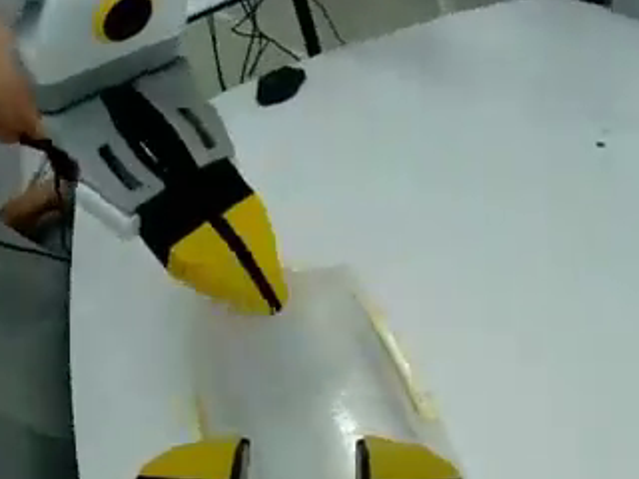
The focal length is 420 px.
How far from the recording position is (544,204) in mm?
356

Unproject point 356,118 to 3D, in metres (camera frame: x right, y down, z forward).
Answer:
(0.049, -0.156, 0.529)

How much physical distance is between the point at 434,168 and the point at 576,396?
269 mm

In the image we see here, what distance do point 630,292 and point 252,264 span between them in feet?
0.964

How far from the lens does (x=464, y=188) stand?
0.393m

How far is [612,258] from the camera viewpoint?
296 millimetres

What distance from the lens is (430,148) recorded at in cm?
45.2

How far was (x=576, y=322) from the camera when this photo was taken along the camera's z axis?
0.876 ft

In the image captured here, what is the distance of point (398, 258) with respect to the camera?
34.8cm

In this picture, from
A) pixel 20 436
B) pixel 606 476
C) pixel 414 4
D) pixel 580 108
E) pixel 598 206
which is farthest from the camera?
pixel 414 4

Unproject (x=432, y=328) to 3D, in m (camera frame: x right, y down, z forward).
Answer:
(0.082, 0.064, 0.293)

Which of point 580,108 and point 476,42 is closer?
point 580,108

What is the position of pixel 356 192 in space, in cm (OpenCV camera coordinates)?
(3.7, -4.7, 42.0)

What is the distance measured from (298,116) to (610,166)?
1.331 ft

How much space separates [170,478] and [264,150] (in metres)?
0.467

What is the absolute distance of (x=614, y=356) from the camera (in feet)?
0.782

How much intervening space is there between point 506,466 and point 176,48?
11.59 inches

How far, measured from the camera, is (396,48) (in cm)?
69.9

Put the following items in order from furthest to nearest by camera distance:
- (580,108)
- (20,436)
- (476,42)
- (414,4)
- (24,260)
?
(414,4) → (476,42) → (580,108) → (24,260) → (20,436)

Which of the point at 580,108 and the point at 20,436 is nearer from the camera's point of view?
the point at 20,436

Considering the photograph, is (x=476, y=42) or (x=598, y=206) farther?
(x=476, y=42)

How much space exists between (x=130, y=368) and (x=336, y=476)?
0.189 m

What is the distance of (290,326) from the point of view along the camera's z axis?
318 mm
